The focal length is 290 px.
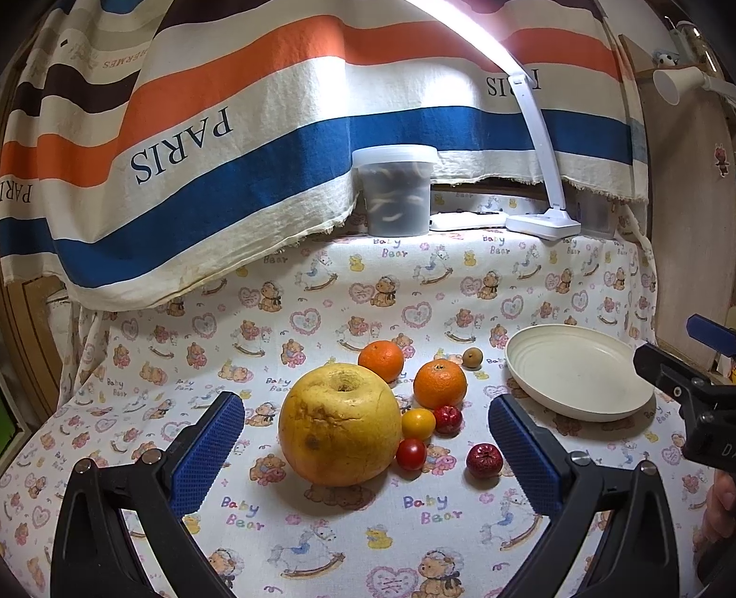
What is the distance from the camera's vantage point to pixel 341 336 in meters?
0.342

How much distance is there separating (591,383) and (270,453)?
0.336m

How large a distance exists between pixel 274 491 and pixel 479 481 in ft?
0.493

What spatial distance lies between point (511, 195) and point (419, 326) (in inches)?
11.19

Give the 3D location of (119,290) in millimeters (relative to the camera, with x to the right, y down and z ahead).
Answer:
(-271, -13, 230)

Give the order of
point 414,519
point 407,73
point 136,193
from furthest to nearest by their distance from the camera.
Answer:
1. point 407,73
2. point 136,193
3. point 414,519

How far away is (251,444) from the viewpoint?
0.216m

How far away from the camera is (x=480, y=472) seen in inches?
6.60

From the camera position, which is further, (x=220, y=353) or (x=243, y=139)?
(x=220, y=353)

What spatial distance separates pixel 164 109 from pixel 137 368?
0.333 metres

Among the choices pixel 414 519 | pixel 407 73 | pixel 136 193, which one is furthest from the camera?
pixel 407 73

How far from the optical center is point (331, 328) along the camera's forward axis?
0.339 metres

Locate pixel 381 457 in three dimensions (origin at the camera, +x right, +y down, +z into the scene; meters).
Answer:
(0.009, 0.100, 0.164)

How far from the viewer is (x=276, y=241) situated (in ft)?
0.891

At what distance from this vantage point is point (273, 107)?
9.24 inches

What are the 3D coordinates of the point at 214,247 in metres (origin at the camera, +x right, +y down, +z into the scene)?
(-0.153, -0.053, 0.258)

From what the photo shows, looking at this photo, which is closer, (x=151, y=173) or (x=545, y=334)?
(x=151, y=173)

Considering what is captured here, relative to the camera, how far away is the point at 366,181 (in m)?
0.320

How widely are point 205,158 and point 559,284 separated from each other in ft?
1.533

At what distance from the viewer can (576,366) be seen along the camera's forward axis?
27.7cm

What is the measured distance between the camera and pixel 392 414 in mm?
178

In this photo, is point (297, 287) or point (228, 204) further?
point (297, 287)

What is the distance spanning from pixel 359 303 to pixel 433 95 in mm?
294
